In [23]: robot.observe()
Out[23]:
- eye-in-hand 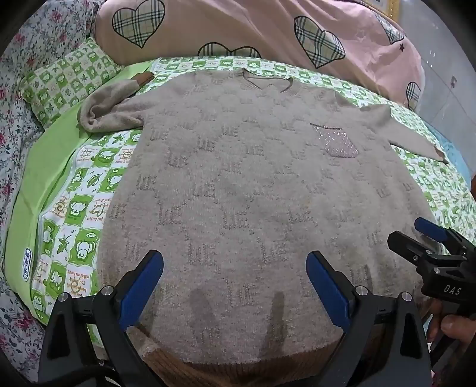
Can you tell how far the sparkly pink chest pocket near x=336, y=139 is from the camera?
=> 283 millimetres from the camera.
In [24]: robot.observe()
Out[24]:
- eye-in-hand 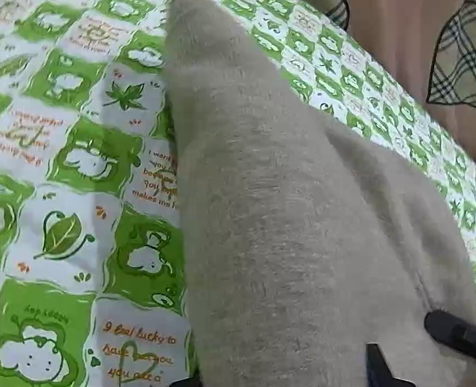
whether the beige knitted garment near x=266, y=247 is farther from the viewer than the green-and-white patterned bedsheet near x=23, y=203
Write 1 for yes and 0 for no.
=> 0
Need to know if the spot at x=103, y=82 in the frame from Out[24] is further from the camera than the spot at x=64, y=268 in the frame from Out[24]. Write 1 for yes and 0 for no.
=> 1
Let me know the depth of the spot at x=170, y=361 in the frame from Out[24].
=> I'd say 125 millimetres.
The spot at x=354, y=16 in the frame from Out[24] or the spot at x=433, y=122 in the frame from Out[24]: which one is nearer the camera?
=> It's the spot at x=354, y=16 in the frame from Out[24].
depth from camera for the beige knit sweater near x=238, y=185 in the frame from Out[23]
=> It's about 204 millimetres away.
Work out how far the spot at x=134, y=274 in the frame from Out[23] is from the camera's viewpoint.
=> Close to 81 millimetres.
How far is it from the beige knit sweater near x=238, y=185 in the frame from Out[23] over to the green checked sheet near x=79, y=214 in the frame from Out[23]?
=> Best guess: 201 millimetres.
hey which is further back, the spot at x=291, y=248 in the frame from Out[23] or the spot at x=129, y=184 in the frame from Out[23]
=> I think the spot at x=129, y=184 in the frame from Out[23].
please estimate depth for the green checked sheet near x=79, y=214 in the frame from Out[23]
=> It's 169 millimetres away.
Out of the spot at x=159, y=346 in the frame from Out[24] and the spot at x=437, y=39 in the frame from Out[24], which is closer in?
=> The spot at x=159, y=346 in the frame from Out[24], it seems.
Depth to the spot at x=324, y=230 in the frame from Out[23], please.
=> Around 175 millimetres.
